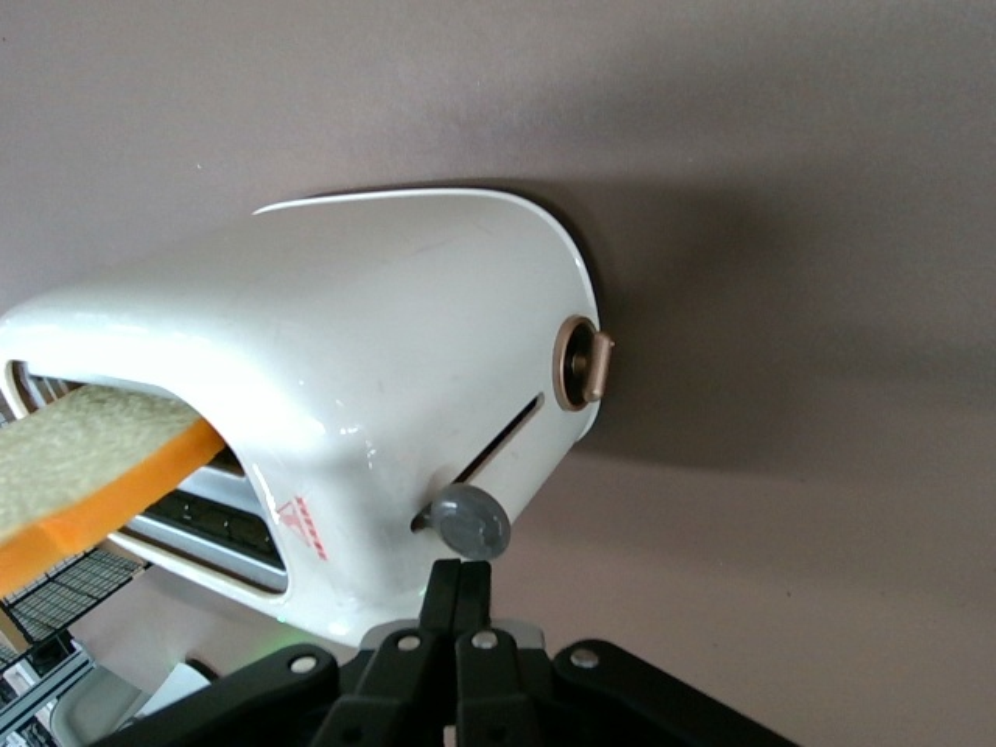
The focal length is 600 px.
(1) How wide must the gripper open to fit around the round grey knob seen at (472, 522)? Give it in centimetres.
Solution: around 2.3cm
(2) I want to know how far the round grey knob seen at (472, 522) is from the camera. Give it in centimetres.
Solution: around 16.3cm
